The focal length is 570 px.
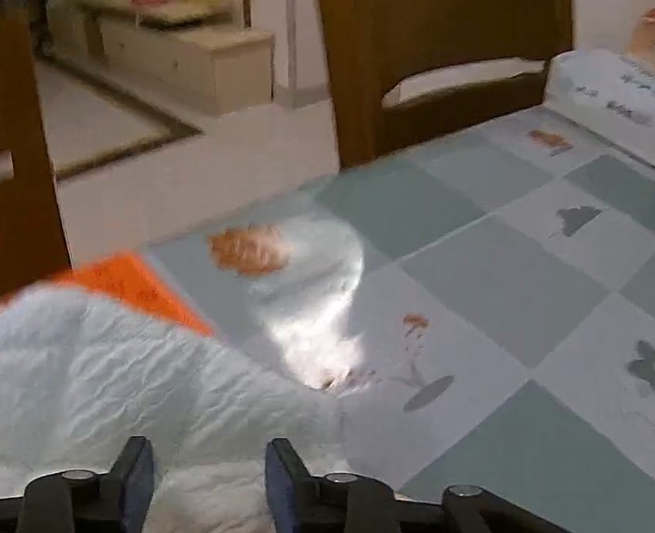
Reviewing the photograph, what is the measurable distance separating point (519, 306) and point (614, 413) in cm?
8.6

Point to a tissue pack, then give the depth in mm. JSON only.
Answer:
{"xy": [620, 105], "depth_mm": 476}

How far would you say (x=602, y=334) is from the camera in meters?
0.30

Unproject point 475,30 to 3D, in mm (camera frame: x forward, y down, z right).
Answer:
(556, -247, 164)

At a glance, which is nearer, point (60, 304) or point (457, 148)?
point (60, 304)

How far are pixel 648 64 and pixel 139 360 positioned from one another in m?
0.59

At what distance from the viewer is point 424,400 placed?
0.850 feet

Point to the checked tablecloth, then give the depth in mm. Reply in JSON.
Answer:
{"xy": [567, 335], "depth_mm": 300}

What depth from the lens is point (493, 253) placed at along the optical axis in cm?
35.8

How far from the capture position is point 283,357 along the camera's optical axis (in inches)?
10.84

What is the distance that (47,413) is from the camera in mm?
166

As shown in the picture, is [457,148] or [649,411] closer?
[649,411]

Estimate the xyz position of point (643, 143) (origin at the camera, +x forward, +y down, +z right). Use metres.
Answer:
(0.472, -0.119, 0.301)

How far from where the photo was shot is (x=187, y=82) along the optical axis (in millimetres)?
2666

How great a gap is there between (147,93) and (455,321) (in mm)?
2896

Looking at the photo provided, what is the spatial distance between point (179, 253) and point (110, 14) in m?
3.27

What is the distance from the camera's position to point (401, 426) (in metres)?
0.25

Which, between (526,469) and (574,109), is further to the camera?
(574,109)

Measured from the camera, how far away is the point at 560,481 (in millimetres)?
223
